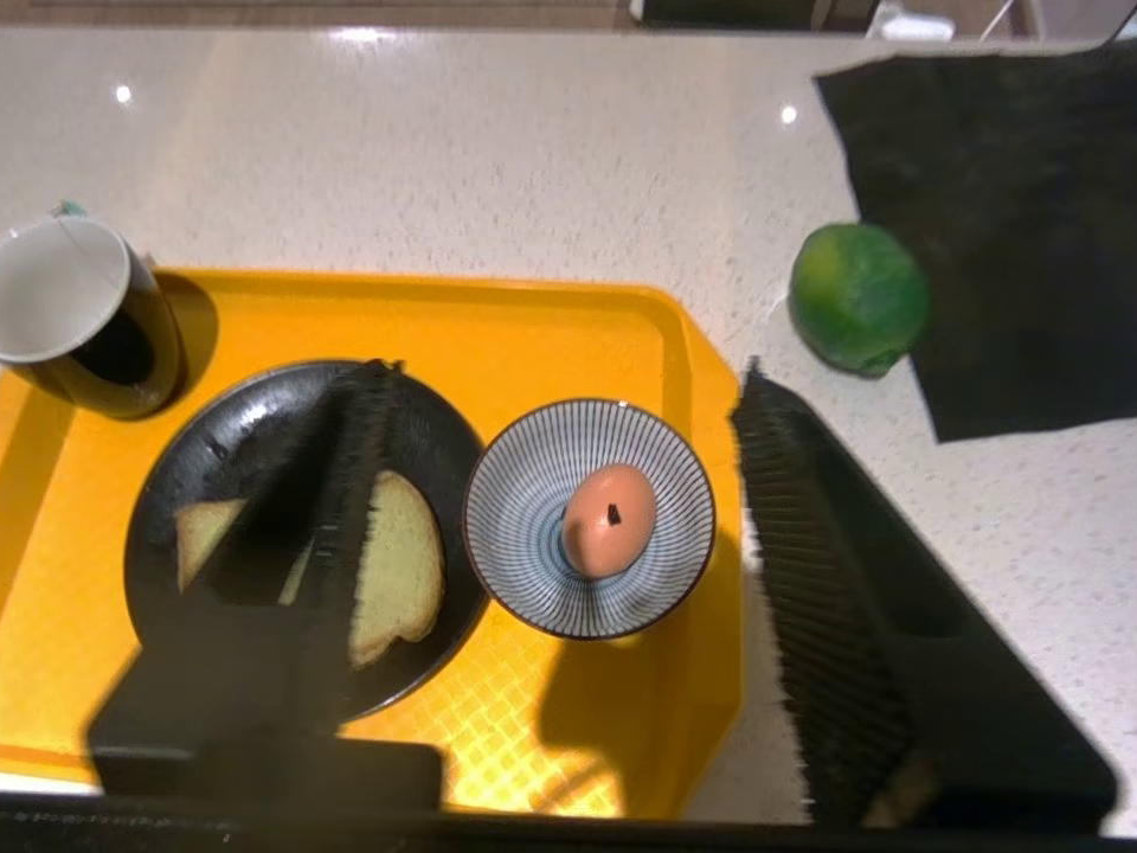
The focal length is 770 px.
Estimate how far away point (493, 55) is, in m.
0.553
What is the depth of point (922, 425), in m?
0.413
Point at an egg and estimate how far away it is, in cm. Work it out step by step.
Position in the image: (611, 507)
Edges: (582, 574), (635, 468)
Span in the image = sqrt((635 - 582)^2 + (574 - 468)^2) = 119 px
Physical span: about 5.6 cm
Distance from the camera = focal length * physical span / span in the image = 770 * 5.6 / 119 = 36.2 cm
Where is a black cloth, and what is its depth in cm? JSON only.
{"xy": [1048, 167], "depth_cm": 47.2}
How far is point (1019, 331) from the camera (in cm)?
42.9
